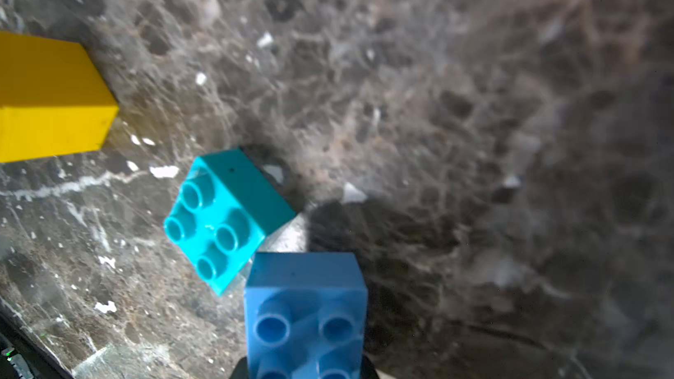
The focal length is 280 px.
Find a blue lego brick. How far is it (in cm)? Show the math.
Pixel: (307, 293)
Edge pixels: (248, 352), (361, 352)
Apparent span = 361 - 248 = 113 px
Real span ~ 3.1 cm
Distance from the camera = focal length * real span / apparent span = 280 * 3.1 / 113 = 7.7 cm
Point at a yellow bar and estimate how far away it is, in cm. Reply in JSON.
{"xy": [11, 96], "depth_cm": 9.6}
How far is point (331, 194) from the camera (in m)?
0.088
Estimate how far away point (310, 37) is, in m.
0.077
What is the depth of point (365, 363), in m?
0.087
